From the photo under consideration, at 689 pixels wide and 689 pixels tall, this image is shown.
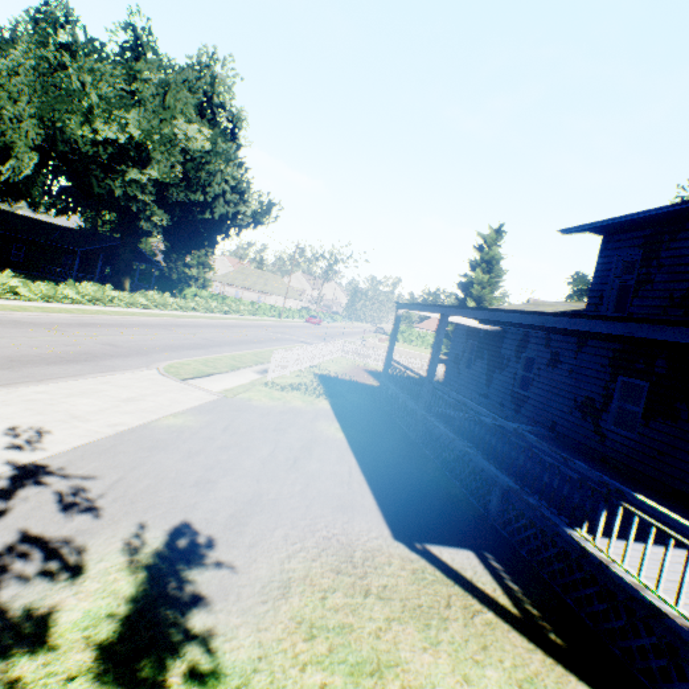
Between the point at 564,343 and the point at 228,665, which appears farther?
the point at 564,343

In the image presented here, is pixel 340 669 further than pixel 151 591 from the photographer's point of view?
No

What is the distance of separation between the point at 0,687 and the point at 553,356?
628 inches

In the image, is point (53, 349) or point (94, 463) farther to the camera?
point (53, 349)

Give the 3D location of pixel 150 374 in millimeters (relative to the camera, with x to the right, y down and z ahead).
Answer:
(-6450, 972, 14189)

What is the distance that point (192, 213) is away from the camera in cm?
3479

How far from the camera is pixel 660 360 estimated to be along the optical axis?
11.2 metres

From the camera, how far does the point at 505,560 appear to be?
7511 millimetres

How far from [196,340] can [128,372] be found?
10.3m

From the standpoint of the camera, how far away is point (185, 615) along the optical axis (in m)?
4.75

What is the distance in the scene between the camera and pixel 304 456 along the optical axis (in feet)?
33.3

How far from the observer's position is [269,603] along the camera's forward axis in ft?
17.1

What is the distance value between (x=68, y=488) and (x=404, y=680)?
17.6 ft

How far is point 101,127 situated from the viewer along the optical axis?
26.5 m

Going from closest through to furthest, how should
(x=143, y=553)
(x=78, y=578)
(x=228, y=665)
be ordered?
(x=228, y=665) < (x=78, y=578) < (x=143, y=553)

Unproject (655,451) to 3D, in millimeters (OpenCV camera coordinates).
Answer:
(7971, 2717, 10982)

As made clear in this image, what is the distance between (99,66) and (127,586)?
38.1m

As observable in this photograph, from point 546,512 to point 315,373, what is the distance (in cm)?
1553

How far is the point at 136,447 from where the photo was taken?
28.1ft

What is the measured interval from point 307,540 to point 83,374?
9.35 m

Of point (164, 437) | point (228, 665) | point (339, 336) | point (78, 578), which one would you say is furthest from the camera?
point (339, 336)

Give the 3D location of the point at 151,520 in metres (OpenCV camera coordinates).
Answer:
(-2.78, 2.51, 6.29)

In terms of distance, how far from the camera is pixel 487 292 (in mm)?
44245
